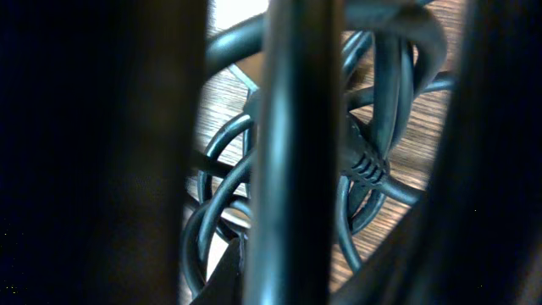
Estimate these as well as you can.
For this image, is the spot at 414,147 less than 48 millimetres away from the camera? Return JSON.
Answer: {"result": false}
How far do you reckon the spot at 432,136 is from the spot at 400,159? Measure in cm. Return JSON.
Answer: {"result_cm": 1.3}
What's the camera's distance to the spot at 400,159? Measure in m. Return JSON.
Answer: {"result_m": 0.104}
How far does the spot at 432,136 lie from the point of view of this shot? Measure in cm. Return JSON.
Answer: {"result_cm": 9.8}
